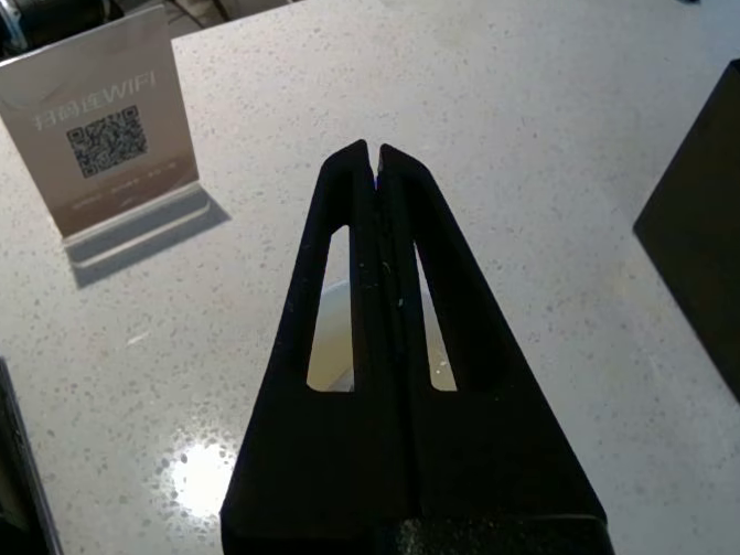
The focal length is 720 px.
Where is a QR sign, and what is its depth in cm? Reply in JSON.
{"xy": [107, 140], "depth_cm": 43.7}
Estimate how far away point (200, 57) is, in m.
0.601
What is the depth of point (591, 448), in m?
0.409
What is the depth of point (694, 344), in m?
0.446
